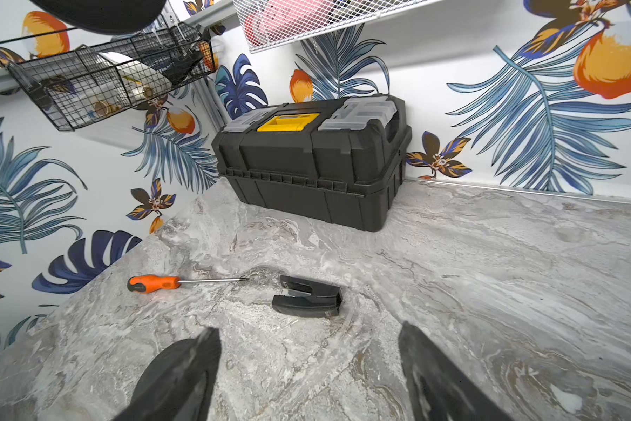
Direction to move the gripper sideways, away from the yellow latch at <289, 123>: right.
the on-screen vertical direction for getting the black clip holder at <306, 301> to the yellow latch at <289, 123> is up
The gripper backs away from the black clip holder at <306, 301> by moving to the right.
